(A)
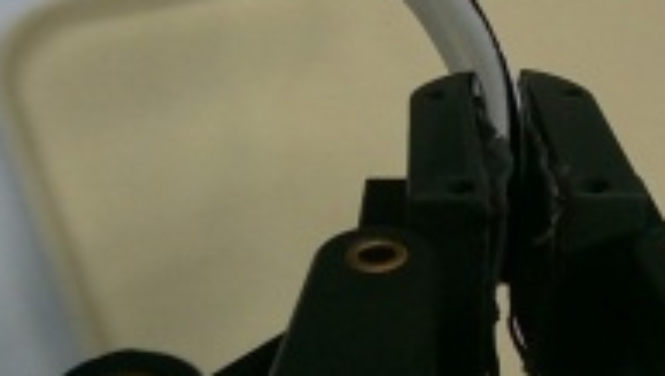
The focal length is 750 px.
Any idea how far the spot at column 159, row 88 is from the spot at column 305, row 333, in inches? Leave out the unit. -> 8.1
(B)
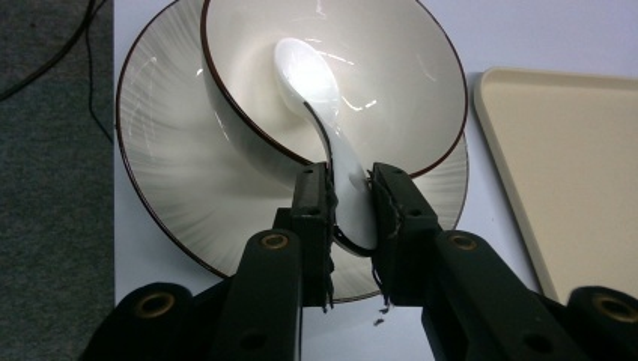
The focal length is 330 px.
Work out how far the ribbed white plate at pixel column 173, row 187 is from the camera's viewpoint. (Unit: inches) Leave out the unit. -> 5.7
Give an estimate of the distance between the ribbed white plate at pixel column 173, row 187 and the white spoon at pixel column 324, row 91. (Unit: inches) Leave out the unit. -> 3.2
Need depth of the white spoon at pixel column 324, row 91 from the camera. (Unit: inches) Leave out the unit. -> 6.2
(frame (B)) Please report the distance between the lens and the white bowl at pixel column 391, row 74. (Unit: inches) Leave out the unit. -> 6.6
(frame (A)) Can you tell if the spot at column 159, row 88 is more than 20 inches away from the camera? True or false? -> false
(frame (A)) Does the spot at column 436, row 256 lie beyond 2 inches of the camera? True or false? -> true
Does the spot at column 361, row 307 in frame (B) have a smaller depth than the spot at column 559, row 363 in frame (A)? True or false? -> false
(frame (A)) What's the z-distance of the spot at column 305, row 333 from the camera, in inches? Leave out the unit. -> 2.5
